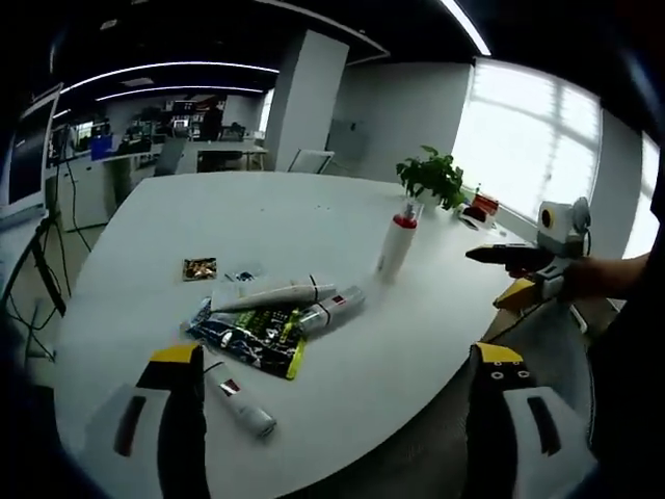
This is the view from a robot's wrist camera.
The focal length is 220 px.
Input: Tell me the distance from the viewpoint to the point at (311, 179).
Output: roughly 112 centimeters
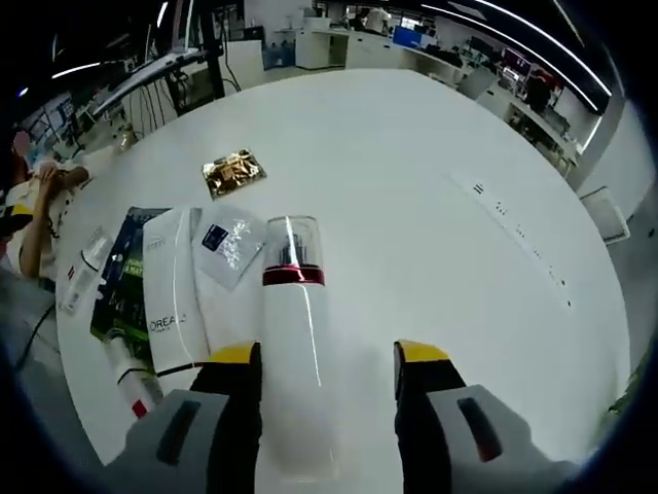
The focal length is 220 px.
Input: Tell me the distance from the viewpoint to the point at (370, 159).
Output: roughly 24 centimeters
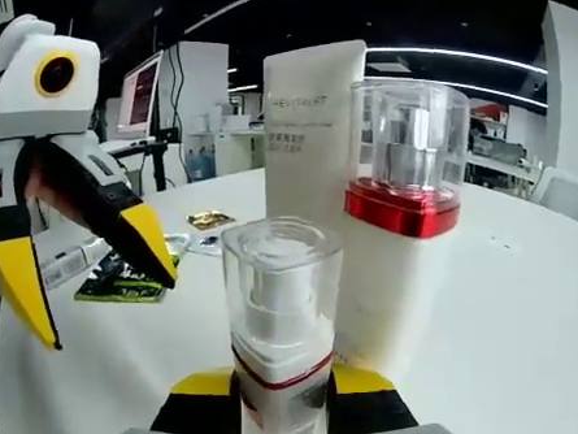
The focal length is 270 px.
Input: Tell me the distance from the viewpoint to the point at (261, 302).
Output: roughly 7 centimeters
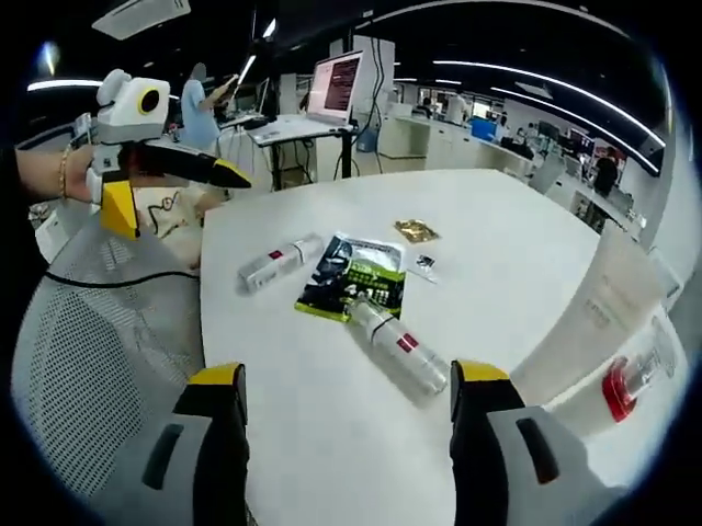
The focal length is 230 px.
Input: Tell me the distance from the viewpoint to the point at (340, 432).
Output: roughly 16 centimeters
